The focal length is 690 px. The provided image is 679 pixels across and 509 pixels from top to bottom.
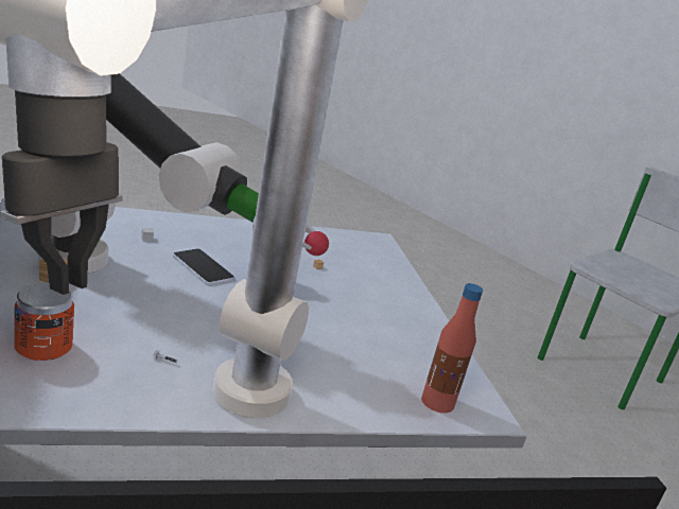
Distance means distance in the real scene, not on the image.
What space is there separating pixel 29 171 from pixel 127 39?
12.4cm

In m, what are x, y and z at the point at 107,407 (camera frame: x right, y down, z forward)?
(-0.346, 0.229, 1.024)

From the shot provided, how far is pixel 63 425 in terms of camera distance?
0.971 metres

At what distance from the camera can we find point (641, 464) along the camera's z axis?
2.415 m

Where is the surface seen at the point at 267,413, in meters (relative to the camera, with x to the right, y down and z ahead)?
(-0.112, 0.248, 1.069)

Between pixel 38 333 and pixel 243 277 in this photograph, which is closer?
pixel 38 333

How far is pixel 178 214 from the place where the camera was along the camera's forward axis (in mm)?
1722

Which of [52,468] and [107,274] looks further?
[52,468]

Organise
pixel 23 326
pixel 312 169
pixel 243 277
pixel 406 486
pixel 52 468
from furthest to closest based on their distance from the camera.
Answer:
pixel 52 468 → pixel 243 277 → pixel 23 326 → pixel 312 169 → pixel 406 486

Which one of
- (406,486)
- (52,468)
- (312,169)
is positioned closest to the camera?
(406,486)

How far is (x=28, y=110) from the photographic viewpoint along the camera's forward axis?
0.509 m

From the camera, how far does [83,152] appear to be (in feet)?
1.730

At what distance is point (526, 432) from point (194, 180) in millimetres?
1762

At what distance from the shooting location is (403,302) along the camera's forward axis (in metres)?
1.530

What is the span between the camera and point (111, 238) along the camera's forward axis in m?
1.532

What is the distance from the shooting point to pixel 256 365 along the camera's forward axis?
3.461 ft

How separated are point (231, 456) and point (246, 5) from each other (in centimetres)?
163.2

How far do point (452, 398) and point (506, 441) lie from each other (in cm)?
11.7

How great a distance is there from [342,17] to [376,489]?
1.827 feet

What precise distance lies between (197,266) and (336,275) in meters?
0.321

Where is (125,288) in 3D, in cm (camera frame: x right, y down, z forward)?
(-42.0, 6.8, 134.5)

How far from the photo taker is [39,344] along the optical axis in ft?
3.518

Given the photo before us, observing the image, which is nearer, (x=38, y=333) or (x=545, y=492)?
(x=545, y=492)
